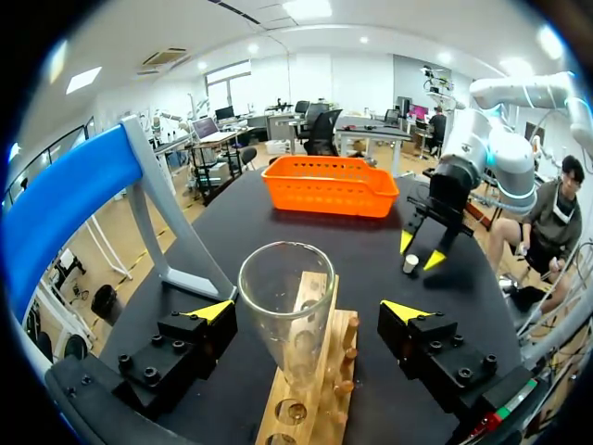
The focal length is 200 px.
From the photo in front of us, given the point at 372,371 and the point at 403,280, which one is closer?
the point at 372,371

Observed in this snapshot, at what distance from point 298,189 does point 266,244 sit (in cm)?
13.1

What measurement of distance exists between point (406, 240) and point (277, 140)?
12.506ft

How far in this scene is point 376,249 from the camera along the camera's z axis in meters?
0.34

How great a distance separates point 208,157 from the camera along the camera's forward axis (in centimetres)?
248.7

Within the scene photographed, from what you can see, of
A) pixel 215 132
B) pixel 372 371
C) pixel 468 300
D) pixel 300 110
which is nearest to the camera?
pixel 372 371

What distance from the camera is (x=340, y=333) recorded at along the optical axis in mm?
210

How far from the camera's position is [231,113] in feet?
14.97

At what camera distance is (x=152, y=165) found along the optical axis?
14.9 cm

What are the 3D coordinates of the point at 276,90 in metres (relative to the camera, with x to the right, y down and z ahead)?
(-0.781, -3.693, 4.124)

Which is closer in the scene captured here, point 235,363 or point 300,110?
point 235,363

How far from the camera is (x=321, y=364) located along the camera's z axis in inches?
6.87

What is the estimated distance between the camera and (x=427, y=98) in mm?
3516

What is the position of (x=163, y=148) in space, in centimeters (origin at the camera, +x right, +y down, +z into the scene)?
(-210.9, -122.9, 214.4)

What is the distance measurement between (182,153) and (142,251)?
10.748 feet

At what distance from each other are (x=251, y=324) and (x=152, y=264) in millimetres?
1725

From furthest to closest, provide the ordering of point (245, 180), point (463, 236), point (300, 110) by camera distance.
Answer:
point (300, 110)
point (245, 180)
point (463, 236)

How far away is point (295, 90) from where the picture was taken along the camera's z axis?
4066 mm

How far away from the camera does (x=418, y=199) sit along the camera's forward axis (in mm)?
298

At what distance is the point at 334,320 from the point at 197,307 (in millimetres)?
202

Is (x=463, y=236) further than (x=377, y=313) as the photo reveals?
Yes

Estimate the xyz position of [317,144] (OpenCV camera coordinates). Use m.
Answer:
(0.080, -0.652, 1.360)

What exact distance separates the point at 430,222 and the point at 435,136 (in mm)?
4125
